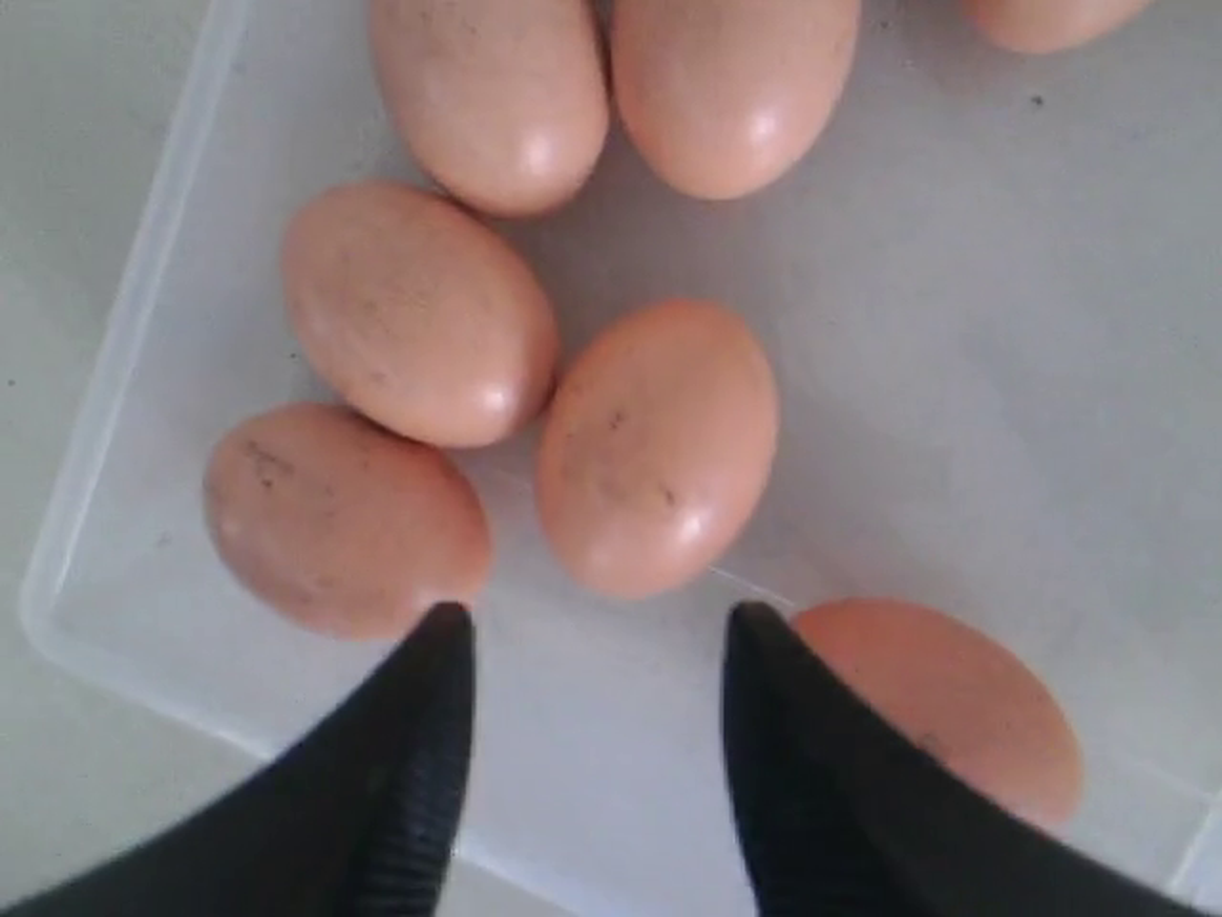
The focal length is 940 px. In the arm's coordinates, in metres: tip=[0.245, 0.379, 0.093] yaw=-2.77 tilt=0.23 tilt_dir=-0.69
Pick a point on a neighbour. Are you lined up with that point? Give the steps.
Neighbour: at (422, 318)
Where the gripper would land: (629, 565)
Error right in the picture ≈ -0.037 m
Error up in the picture ≈ 0.041 m
Picture right, in the arm's axes = (cos(yaw), sin(yaw)) = (cos(-2.77), sin(-2.77)) = (-0.932, -0.363)
Picture up, in the arm's axes = (-sin(yaw), cos(yaw)) = (0.363, -0.932)
Move = error right × picture right + error up × picture up = -0.037 × (-0.932, -0.363) + 0.041 × (0.363, -0.932) = (0.049, -0.025) m
Target = tip + move = (0.245, 0.379) + (0.049, -0.025) = (0.294, 0.354) m
Length of the move = √(0.049² + (-0.025)²) = 0.055 m
Lined up (within 0.02 m)? 0.055 ≥ 0.02, so no
